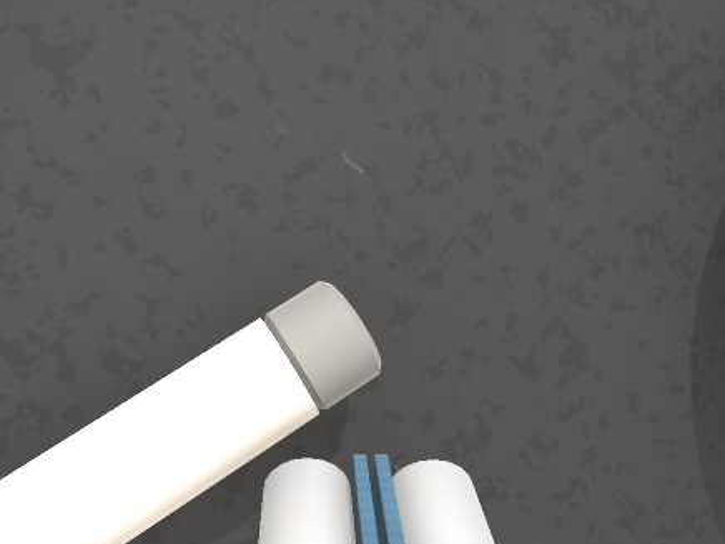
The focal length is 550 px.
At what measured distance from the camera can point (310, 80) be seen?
89 mm

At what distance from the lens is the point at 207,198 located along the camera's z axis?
0.09m

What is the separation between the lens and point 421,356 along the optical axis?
0.10 metres

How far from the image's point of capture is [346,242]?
0.09m

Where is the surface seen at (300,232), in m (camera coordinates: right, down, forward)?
(-0.010, -0.007, 0.089)

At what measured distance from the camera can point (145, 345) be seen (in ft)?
0.27

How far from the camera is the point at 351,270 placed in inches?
3.62

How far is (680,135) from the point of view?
10.9 cm

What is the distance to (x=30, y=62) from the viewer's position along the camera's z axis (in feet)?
0.25

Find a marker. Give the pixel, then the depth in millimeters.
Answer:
(88,493), 66 millimeters

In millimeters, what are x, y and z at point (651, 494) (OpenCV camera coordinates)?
(54, 42, 110)
